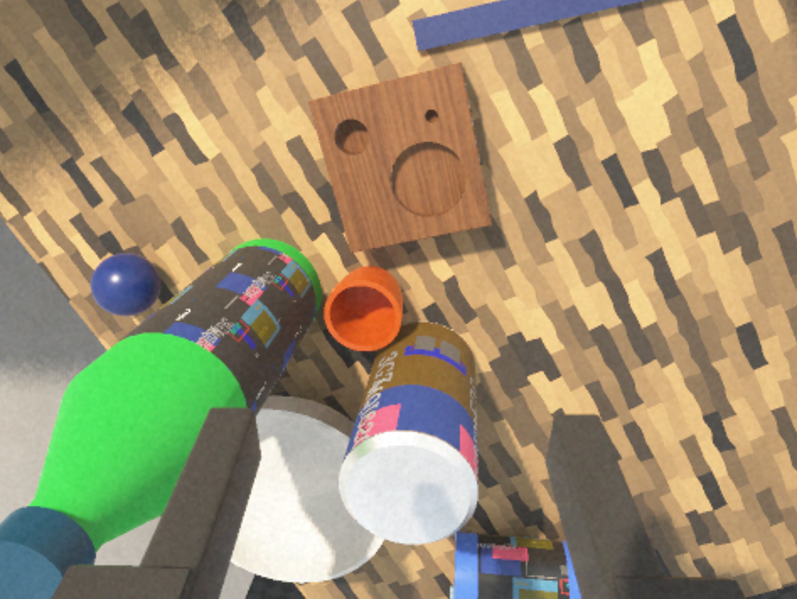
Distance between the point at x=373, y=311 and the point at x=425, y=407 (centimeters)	10.4 centimetres
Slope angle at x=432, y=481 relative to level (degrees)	0 deg
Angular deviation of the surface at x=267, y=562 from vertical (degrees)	7 deg
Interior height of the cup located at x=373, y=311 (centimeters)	3.1 centimetres
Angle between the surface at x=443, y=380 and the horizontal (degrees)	90 deg
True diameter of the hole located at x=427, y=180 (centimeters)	4.1 centimetres
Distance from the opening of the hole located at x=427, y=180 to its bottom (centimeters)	0.6 centimetres
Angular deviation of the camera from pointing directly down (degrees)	24 deg
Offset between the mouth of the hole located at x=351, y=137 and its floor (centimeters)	0.9 centimetres
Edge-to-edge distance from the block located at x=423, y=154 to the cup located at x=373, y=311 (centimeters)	1.4 centimetres
